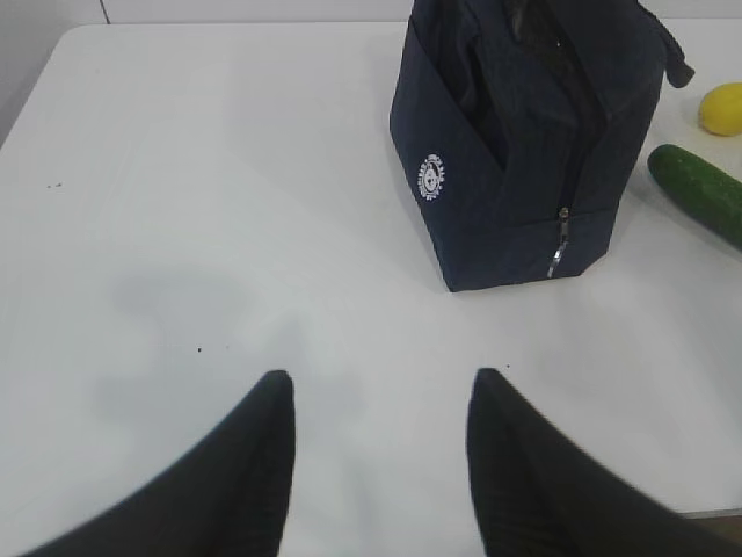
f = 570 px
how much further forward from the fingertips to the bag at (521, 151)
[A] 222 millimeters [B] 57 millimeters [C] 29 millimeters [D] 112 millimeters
A
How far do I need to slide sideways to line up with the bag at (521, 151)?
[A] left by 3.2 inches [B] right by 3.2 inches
B
